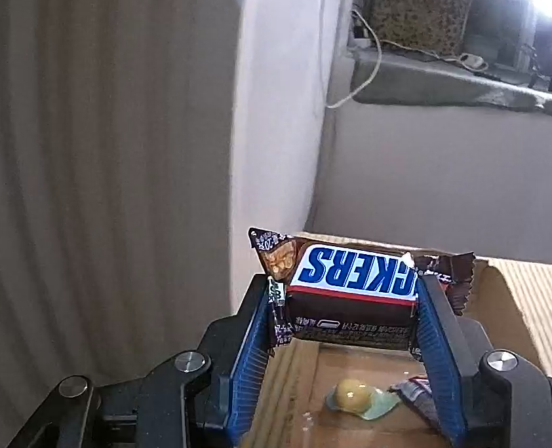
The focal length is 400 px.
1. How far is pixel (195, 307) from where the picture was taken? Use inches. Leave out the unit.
11.5
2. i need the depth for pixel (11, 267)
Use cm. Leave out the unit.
23.0
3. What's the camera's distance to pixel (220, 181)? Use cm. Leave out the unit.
23.7
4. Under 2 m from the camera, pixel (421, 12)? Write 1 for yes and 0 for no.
1
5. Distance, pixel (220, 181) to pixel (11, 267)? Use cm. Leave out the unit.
15.9
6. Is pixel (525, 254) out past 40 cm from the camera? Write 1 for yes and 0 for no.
1
